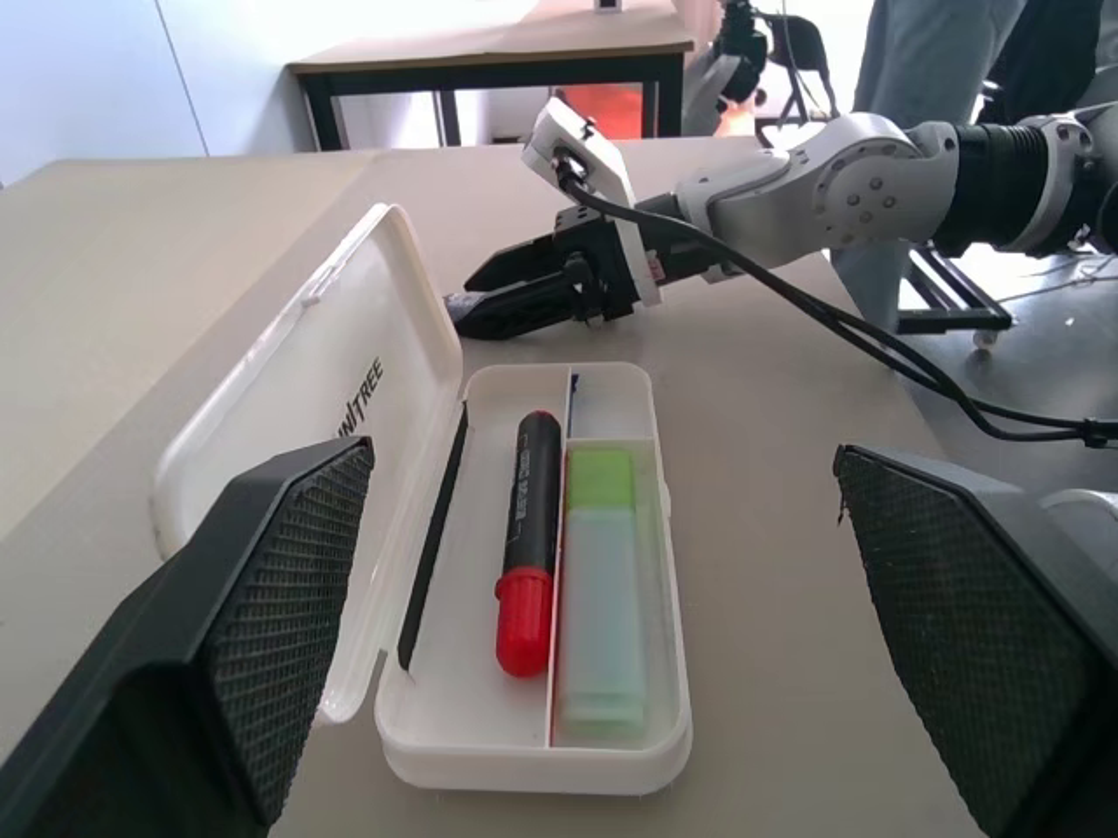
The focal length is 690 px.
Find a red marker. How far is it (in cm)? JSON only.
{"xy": [523, 533], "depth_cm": 23.7}
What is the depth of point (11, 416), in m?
0.343
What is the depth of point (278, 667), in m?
0.069
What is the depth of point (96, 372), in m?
0.377
